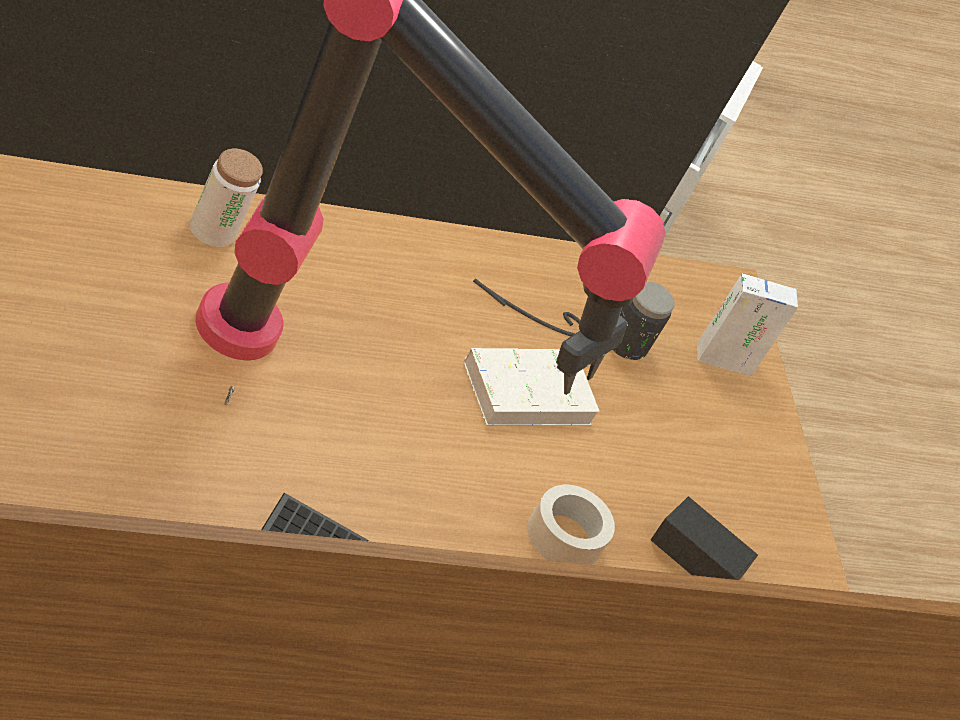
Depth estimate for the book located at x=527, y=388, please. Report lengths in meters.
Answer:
3.92
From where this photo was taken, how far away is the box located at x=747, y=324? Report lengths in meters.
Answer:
4.08
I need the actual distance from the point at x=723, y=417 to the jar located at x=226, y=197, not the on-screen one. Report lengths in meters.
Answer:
0.82
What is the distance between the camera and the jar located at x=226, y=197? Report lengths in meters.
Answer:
3.84
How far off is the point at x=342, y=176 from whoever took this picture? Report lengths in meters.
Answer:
4.51
